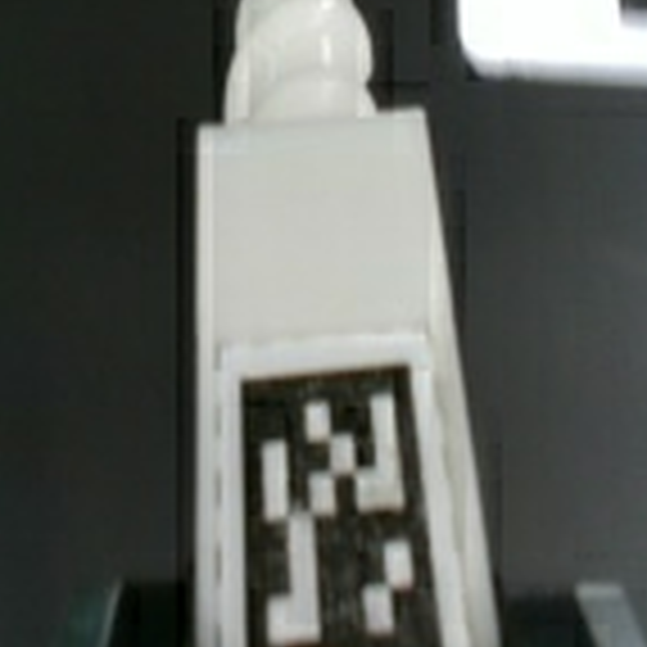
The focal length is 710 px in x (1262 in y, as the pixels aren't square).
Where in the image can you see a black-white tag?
[332, 504]

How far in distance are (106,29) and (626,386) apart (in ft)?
0.550

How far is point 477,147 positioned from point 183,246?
0.302ft

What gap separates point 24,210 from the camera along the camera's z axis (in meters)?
0.202

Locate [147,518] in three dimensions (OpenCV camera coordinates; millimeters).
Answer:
(-48, 30, 196)

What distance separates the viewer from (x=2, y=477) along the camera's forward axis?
19.2 centimetres

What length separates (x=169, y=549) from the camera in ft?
0.643

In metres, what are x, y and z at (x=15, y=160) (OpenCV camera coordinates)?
(-0.089, -0.027, 0.203)

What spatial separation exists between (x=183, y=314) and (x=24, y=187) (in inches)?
1.98

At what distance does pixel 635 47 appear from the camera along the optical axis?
232mm

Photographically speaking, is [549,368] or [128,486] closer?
[128,486]

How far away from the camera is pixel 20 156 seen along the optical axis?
0.203m

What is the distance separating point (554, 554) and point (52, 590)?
0.140 metres

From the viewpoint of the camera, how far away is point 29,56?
0.680ft

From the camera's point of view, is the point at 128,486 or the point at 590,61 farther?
the point at 590,61

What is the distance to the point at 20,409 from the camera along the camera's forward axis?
0.195m

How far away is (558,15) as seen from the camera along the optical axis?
23.0 cm
